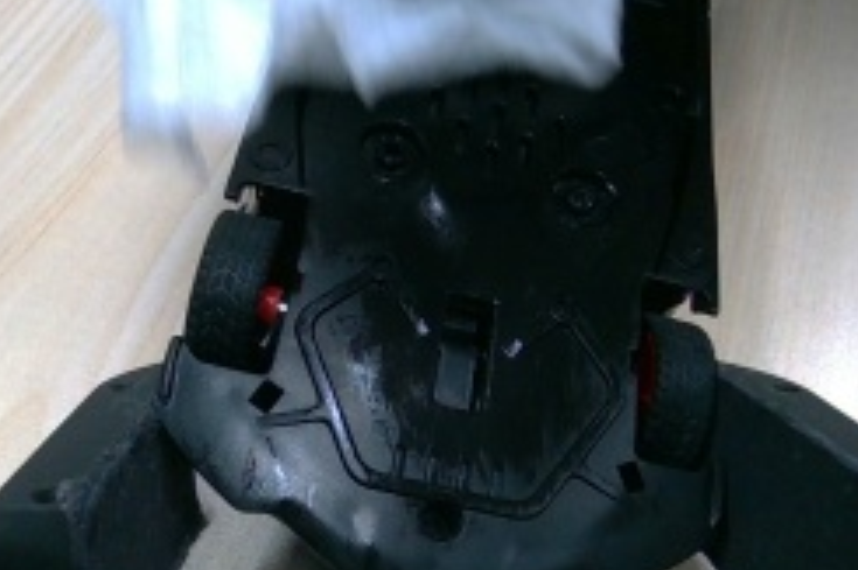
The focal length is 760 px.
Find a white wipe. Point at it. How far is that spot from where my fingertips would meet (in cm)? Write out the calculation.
Where the fingertips would meet: at (439, 410), depth ≈ 11.4 cm
White wipe: at (243, 15), depth ≈ 8.5 cm
Ahead = object depth − fingertip depth = 8.5 − 11.4 = -2.9 cm
Right of the fingertips ≈ -2.4 cm
Down from the fingertips ≈ -4.6 cm
Straight-line distance = √(ahead² + right² + down²) = √((-2.9)² + (-2.4)² + (-4.6)²) = 5.9 cm
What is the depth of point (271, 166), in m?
0.091
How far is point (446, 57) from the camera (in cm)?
9.0
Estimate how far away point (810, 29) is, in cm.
15.7
